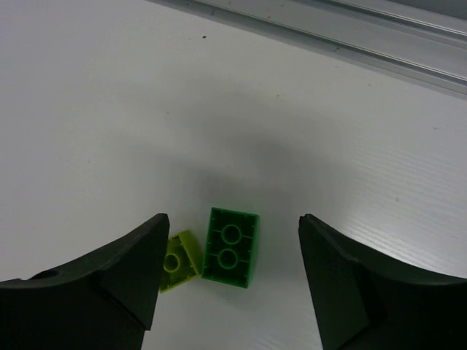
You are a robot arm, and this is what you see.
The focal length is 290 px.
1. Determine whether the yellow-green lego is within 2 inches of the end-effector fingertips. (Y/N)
N
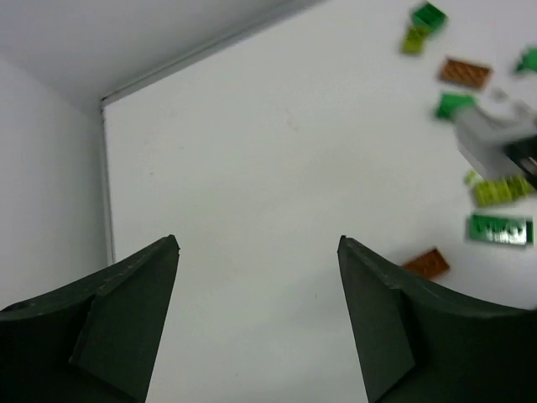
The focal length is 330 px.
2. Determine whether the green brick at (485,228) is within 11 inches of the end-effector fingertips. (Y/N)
N
